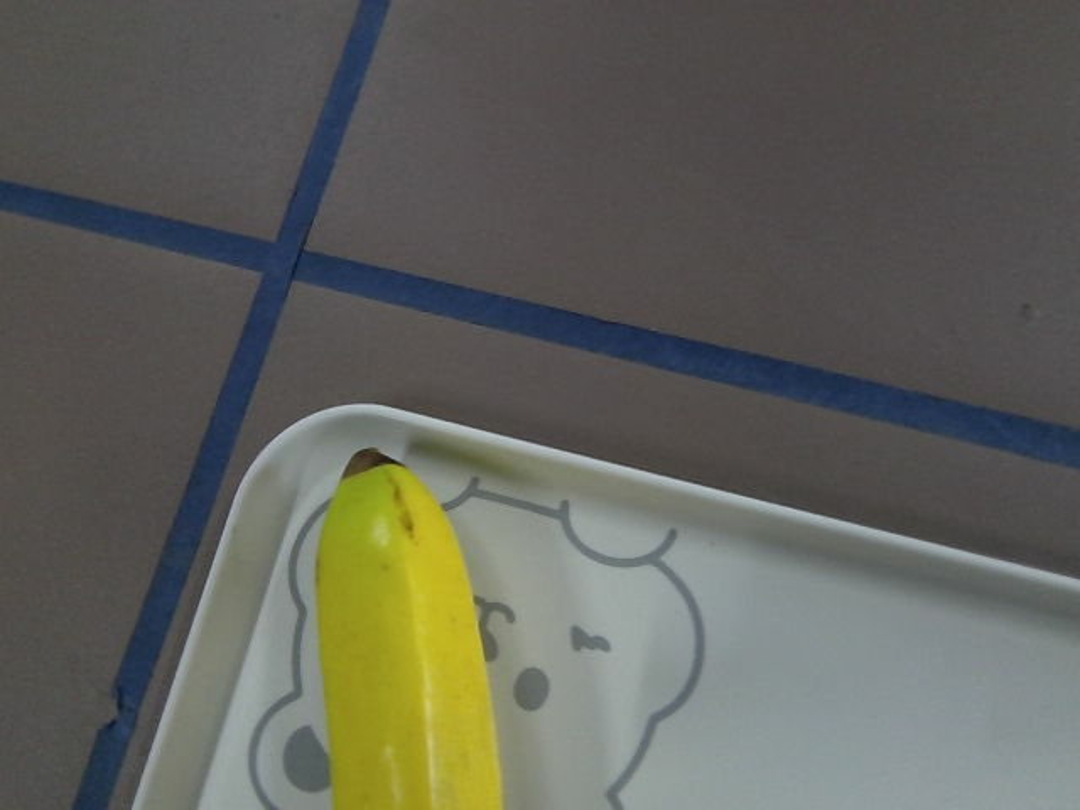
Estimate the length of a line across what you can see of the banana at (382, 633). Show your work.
Real size ≈ 3.5 cm
Endpoints: (321, 639), (476, 625)
Size in the image = √((476 - 321)² + (639 - 625)²) = 156 px
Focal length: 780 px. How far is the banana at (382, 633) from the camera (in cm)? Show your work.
Depth = focal length × real size / size in the image = 780 × 3.5 / 156 = 17.5 cm
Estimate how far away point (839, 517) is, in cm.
20.0
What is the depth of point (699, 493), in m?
0.20
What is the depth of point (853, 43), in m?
0.22
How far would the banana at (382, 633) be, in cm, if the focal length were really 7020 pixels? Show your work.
Depth = focal length × real size / size in the image = 7020 × 3.5 / 156 = 157.5 cm
